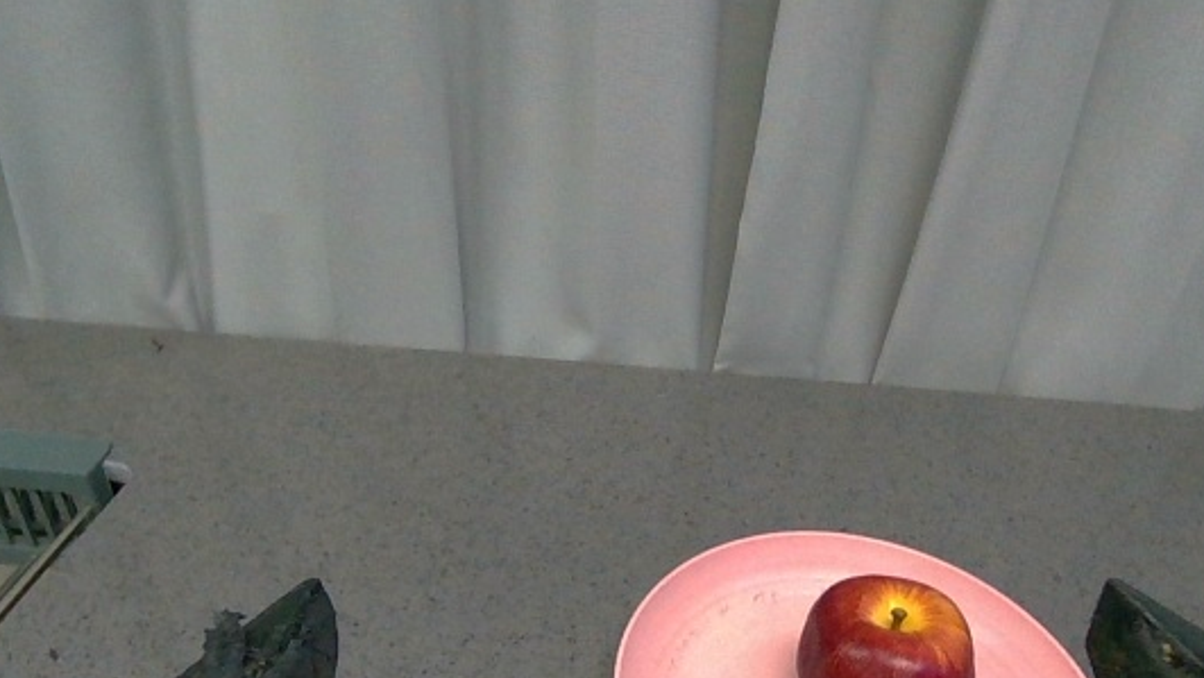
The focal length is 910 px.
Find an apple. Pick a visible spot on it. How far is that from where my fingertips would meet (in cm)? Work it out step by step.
Where the fingertips would meet: at (711, 608), depth ≈ 10.2 cm
Apple: at (885, 645), depth ≈ 38.2 cm
Forward = object depth - fingertip depth = 38.2 - 10.2 = 28.0 cm
Right of the fingertips ≈ 10.2 cm
Down from the fingertips ≈ 6.6 cm
Distance = sqrt(forward^2 + right^2 + down^2) = sqrt(28.0^2 + 10.2^2 + 6.6^2) = 30.5 cm
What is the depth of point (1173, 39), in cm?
57.6
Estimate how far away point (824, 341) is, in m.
0.725
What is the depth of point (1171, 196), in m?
0.630
